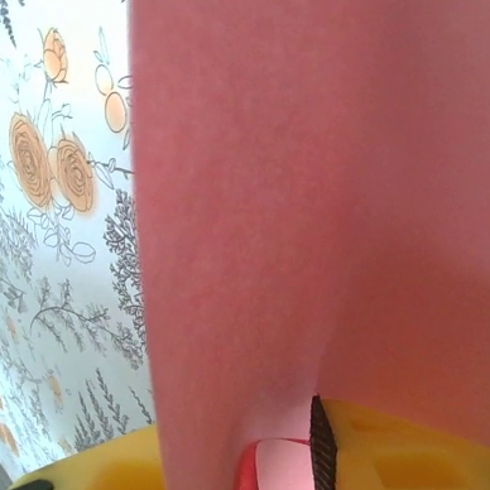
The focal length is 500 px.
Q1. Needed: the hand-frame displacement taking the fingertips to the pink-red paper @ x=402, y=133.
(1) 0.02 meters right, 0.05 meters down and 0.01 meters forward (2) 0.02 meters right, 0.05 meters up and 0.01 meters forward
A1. 2

